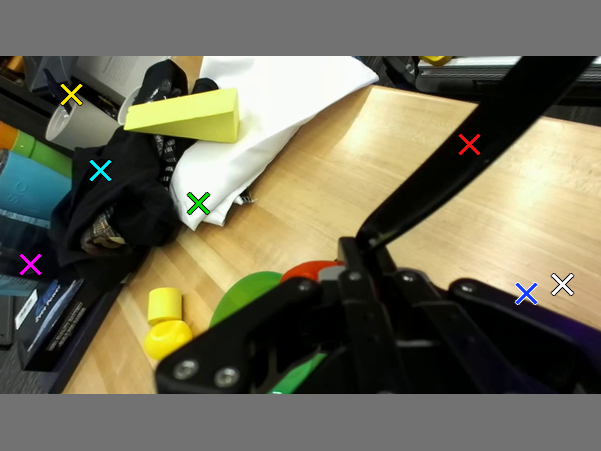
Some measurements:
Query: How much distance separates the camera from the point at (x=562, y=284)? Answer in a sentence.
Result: In this image, the depth of the point at (x=562, y=284) is roughly 22.8 cm.
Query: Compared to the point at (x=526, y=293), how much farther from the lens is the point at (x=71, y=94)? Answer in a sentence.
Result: Compared with the point at (x=526, y=293), the point at (x=71, y=94) is farther from the lens by 36.0 cm.
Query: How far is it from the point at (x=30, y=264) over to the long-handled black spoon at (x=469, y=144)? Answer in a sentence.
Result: The direct distance between the point at (x=30, y=264) and the long-handled black spoon at (x=469, y=144) works out to 67.5 cm.
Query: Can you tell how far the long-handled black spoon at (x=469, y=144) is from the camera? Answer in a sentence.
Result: The camera is separated from the long-handled black spoon at (x=469, y=144) by 9.6 cm.
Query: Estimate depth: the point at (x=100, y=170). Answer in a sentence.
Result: The scene depth at the point at (x=100, y=170) is 48.6 cm.
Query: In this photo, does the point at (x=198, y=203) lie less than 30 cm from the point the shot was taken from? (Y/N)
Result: N
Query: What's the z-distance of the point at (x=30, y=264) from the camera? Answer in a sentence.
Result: The distance from the camera to the point at (x=30, y=264) comes out to 56.0 cm.
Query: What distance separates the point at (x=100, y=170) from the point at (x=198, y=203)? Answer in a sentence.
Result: The straight-line distance between the point at (x=100, y=170) and the point at (x=198, y=203) is 16.8 cm.
